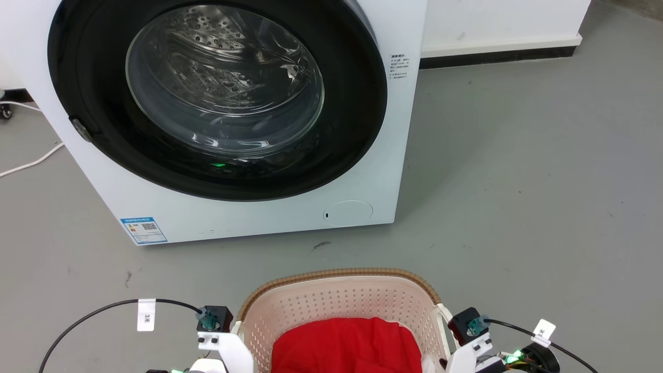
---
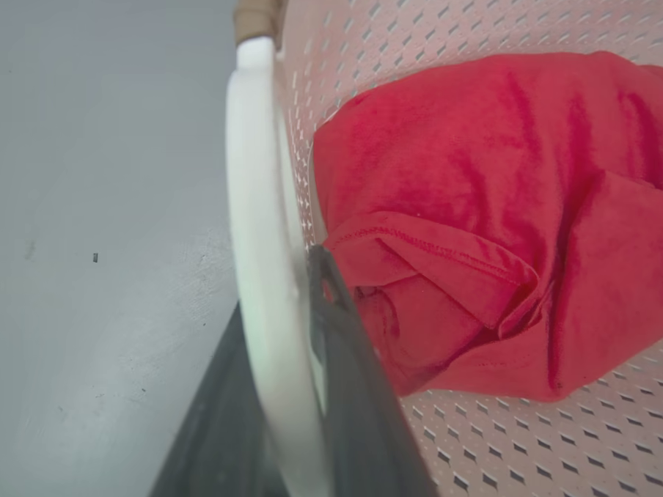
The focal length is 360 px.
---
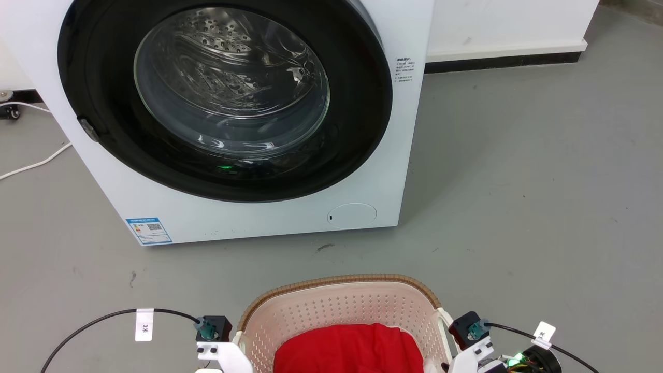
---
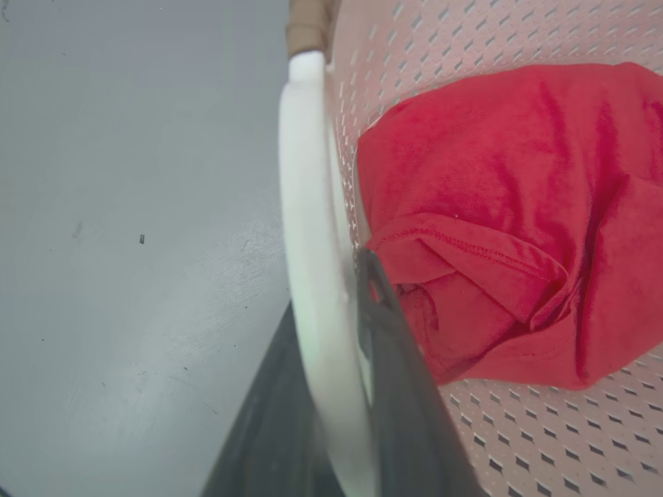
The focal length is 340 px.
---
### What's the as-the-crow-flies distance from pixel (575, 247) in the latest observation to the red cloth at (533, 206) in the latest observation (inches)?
1.4 inches

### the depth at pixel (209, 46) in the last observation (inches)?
16.1 inches

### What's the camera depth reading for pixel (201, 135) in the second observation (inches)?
13.5 inches

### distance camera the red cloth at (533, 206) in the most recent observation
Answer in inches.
8.3 inches

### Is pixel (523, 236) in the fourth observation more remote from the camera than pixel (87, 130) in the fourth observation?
nope

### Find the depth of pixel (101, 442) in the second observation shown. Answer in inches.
11.5 inches

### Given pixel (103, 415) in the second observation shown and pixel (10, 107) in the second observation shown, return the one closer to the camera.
pixel (103, 415) in the second observation shown

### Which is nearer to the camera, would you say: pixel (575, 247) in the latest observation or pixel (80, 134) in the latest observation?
pixel (575, 247) in the latest observation

